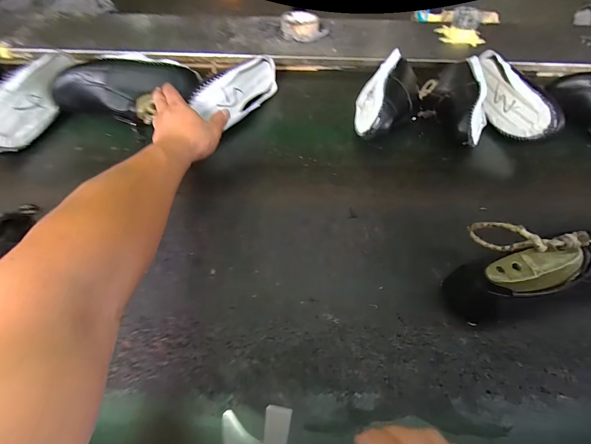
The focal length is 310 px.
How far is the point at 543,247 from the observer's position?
30.5cm

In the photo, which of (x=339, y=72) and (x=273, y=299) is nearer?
(x=273, y=299)

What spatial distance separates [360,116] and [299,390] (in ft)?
1.453

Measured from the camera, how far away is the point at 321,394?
0.981 ft

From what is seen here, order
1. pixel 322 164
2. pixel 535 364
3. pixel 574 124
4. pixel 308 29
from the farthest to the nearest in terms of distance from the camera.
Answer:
pixel 308 29, pixel 574 124, pixel 322 164, pixel 535 364

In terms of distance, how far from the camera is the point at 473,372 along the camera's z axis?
316mm

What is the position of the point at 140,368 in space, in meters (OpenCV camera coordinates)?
(-0.156, 0.148, 0.309)

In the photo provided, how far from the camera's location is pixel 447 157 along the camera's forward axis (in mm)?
526

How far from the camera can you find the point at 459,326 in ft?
1.124

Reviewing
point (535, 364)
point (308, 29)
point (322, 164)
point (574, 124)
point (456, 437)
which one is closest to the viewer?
point (456, 437)

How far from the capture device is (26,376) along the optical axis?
0.147m

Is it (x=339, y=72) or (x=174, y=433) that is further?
(x=339, y=72)

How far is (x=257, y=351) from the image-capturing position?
324 mm

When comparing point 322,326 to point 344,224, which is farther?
point 344,224

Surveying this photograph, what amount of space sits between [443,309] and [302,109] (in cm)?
43.2

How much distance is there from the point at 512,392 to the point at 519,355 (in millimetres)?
42

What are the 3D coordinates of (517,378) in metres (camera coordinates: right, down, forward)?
(0.228, 0.160, 0.315)

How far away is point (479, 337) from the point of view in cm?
33.7

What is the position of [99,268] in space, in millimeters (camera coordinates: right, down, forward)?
(-131, 31, 205)

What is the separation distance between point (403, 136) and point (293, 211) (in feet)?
0.869

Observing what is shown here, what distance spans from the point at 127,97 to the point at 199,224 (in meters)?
0.282

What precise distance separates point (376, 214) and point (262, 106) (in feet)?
1.049

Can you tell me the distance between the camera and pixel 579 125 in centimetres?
57.0
